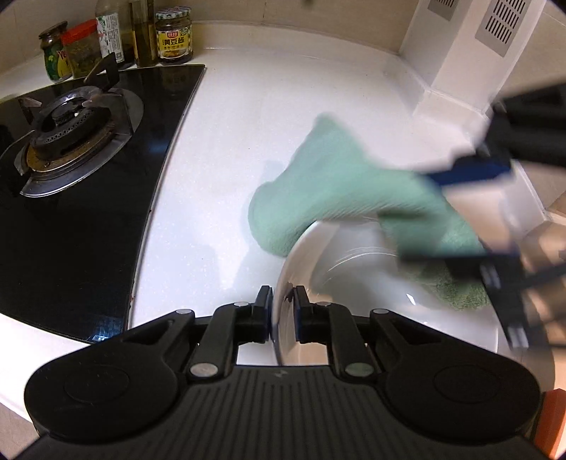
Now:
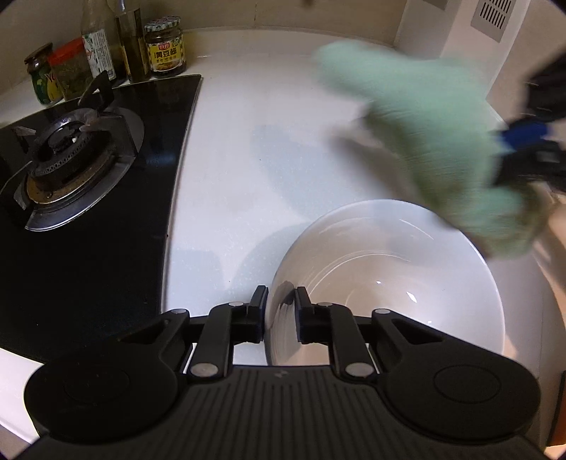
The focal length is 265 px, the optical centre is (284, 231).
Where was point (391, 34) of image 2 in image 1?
[397, 42]
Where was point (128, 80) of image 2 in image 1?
[135, 64]
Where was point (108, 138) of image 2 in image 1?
[108, 116]
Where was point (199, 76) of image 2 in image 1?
[203, 66]
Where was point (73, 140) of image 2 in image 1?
[75, 114]
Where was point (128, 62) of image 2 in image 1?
[137, 47]
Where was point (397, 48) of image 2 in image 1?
[402, 56]
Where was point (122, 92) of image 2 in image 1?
[129, 75]
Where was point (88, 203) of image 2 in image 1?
[82, 174]
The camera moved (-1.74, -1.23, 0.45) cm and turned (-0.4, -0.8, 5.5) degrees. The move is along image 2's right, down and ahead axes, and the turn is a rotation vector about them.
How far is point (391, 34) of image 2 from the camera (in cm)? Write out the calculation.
In image 1: (397, 42)
Lens distortion: too large to triangulate
Depth ~ 37.6 cm
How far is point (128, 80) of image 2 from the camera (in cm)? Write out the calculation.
In image 1: (135, 64)
Lens distortion: too large to triangulate
Depth ~ 33.7 cm
